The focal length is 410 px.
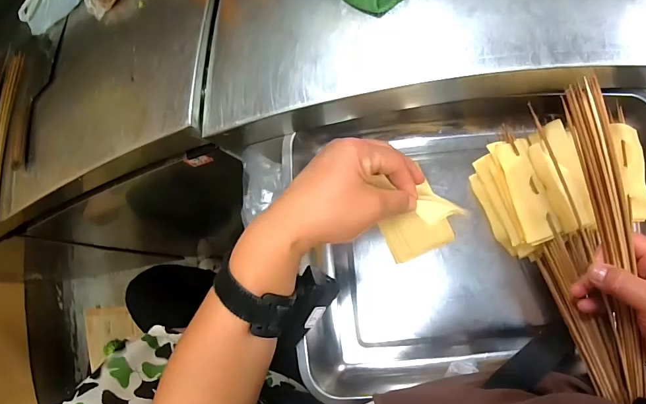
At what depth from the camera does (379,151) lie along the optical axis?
30.6cm

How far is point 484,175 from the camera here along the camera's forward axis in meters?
0.35

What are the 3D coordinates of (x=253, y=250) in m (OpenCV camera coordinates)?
(-0.050, 0.033, 0.288)

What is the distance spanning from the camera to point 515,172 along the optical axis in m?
0.31

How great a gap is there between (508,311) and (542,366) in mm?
107

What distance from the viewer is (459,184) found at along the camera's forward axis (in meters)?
0.39

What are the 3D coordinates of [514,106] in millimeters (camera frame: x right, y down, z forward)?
(227, -124, 448)

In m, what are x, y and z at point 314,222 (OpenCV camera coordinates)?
(-0.006, 0.014, 0.282)

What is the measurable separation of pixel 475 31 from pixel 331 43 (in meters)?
0.13

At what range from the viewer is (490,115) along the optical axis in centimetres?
44.8

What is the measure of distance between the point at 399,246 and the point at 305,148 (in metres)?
0.14

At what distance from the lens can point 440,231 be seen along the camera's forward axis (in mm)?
379

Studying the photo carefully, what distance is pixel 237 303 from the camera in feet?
0.93

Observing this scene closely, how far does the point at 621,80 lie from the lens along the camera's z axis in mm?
318

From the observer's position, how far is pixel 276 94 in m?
0.36

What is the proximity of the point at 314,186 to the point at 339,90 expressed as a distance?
10.3 centimetres
